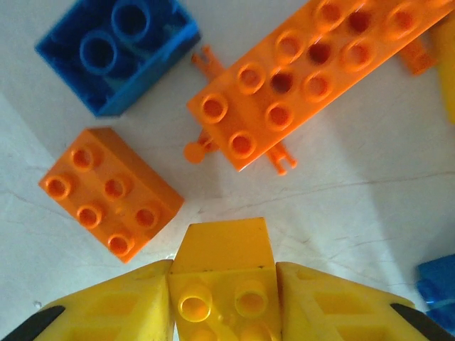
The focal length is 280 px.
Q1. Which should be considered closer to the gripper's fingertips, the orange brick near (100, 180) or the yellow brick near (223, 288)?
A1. yellow brick

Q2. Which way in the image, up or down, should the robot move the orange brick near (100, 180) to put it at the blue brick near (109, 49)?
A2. up

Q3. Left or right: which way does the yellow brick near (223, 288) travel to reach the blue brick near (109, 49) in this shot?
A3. left

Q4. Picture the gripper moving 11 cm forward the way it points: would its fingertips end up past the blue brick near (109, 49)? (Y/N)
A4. Y.

